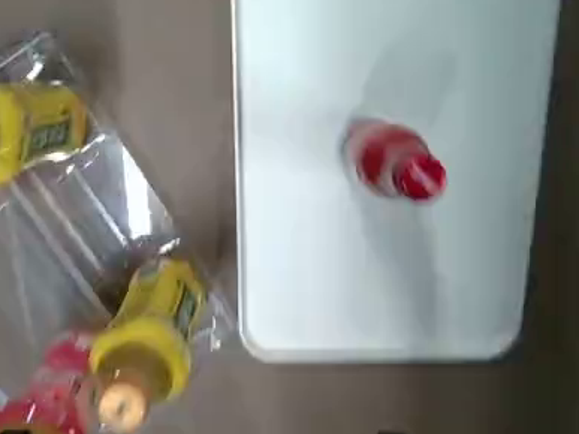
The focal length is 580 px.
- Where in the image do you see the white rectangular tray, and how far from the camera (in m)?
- 388,298, 0.567 m
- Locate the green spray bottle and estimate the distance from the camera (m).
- I'd need a view that shows the green spray bottle, and this one doesn't.
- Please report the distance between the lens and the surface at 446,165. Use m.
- Roughly 0.541 m.
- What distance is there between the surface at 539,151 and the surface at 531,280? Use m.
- I'd say 0.123 m.
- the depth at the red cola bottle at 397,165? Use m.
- Depth: 0.375 m.
